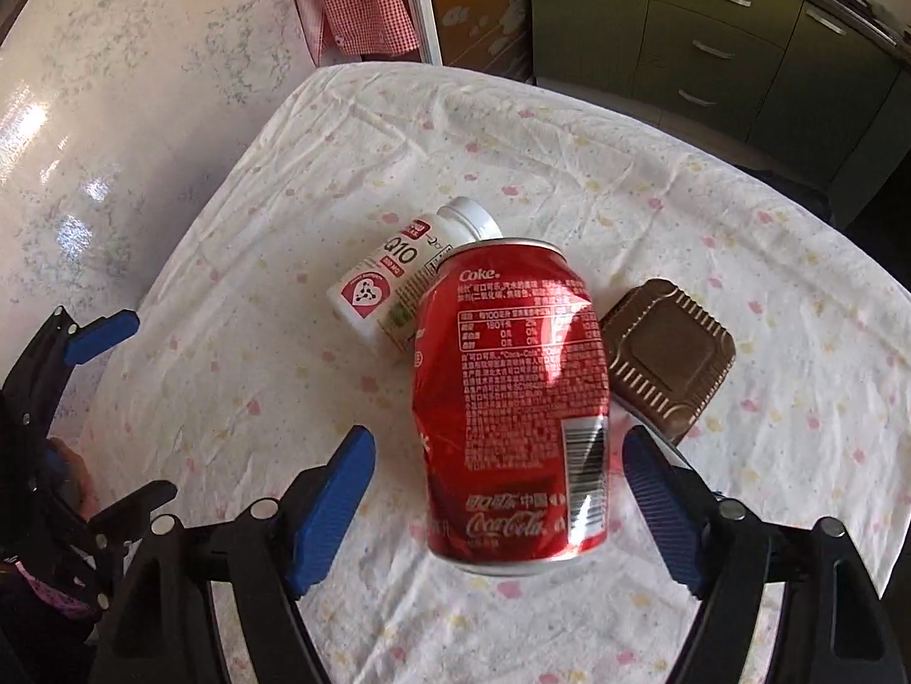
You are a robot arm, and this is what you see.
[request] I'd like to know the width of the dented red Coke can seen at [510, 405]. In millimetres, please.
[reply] 65
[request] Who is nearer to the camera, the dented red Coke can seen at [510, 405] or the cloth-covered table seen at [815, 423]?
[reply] dented red Coke can
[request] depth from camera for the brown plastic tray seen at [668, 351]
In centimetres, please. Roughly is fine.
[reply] 15
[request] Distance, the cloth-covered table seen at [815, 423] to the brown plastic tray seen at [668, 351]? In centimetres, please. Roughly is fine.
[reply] 11
